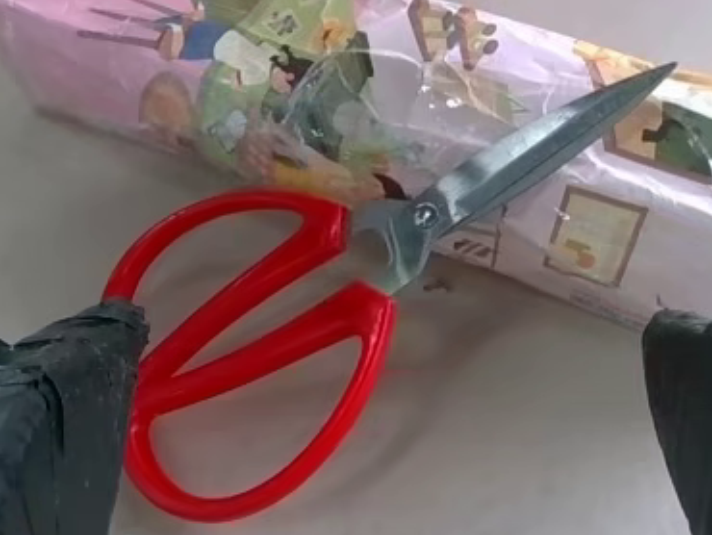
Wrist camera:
Query: How far is the spot at pixel column 299, row 174 away from the scissors at pixel column 283, row 335?
Result: 47 mm.
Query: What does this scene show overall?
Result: A pair of scissors with red handles and metal blades lies on a plain, light greyish surface. Behind it is a shiny pinkish package printed with colourful cartoon-style pictures, and the blades rest against it. Dark gripper fingers show at the left and right edges of the view.
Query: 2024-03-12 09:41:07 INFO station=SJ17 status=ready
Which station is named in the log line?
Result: The log line names station SJ17.
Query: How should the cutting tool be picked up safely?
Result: Grip it by the handles with the blades closed, keeping clear of the sharp tip.
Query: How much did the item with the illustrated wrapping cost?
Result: Can't tell from the photo.
Query: Can you tell if the scissors at pixel column 283, row 335 is more than 400 mm away from the camera? Reply YES or NO.
Result: NO.
Query: So how far away from us is the spot at pixel column 299, row 174 in this picture?
Result: 218 mm.
